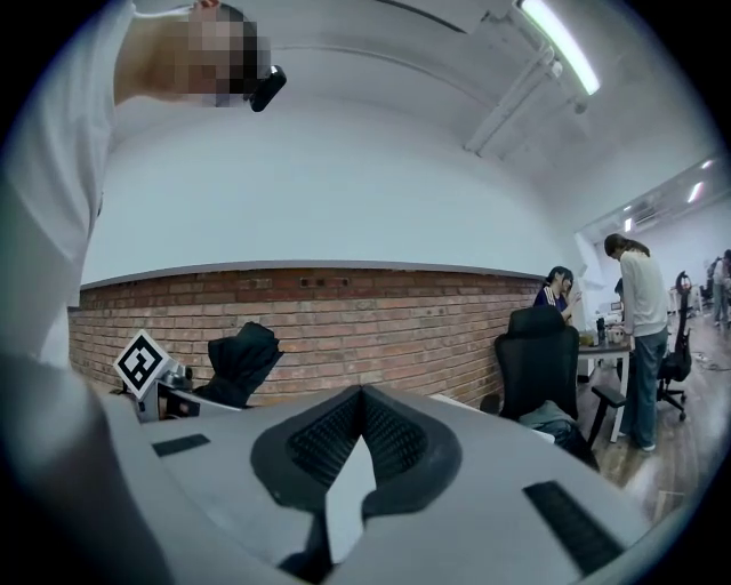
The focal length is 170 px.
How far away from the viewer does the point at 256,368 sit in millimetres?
191

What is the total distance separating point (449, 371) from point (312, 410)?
3.155 feet

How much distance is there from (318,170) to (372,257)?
0.56 metres

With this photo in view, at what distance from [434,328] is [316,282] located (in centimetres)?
63.8

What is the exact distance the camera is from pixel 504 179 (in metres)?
1.24

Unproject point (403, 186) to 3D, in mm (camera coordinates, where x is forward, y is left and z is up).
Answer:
(860, -213, 614)

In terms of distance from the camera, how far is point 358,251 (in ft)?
2.34

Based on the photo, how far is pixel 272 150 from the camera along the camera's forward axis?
0.73 metres

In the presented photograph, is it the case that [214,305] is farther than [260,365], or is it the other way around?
[214,305]

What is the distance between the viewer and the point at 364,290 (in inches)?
32.42

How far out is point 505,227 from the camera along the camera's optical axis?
3.375 ft

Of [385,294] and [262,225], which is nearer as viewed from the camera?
[262,225]

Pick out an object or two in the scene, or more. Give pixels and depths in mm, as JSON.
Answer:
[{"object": "umbrella", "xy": [241, 358], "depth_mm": 177}]

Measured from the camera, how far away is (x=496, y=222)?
3.316ft

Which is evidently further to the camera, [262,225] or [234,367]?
[262,225]

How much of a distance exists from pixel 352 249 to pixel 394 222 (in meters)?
0.27

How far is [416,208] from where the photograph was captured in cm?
84.3

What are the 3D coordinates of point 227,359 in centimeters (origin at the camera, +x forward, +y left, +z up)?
(17.0, 16.6, -7.6)
